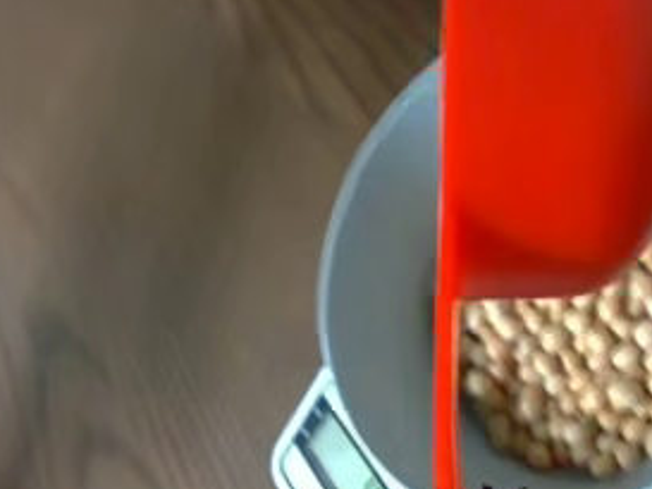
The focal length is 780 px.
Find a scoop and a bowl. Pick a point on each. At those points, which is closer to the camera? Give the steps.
Scoop: pixel (567, 3), depth ≈ 8.6 cm
Bowl: pixel (380, 237), depth ≈ 21.7 cm
Comparison: 8.6 < 21.7
Closer to the camera: scoop
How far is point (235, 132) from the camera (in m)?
0.398
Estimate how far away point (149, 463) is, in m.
0.380
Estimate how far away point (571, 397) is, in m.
0.202
